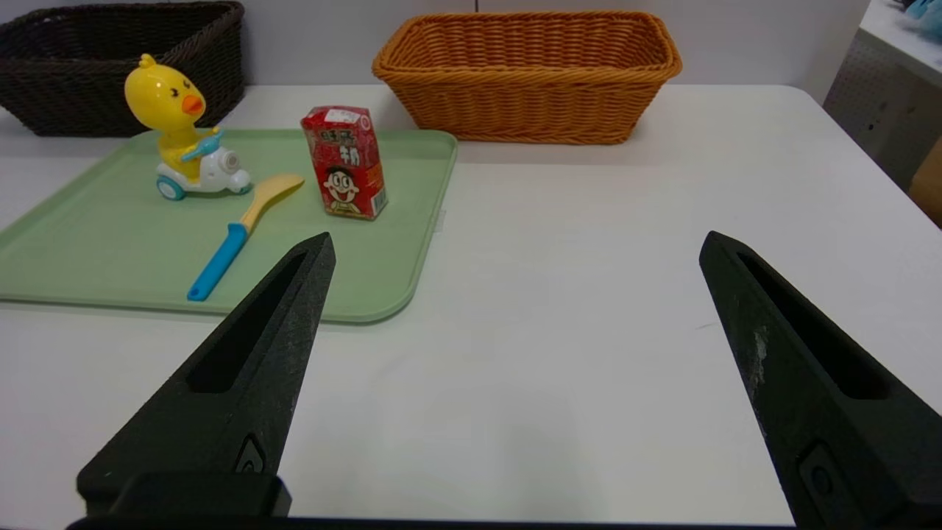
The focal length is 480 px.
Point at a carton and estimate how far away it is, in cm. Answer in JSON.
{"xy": [344, 162], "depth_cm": 38.3}
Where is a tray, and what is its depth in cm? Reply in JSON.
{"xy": [110, 244], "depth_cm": 41.1}
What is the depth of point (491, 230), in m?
0.400
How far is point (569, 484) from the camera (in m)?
0.242
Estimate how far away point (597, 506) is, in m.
0.234
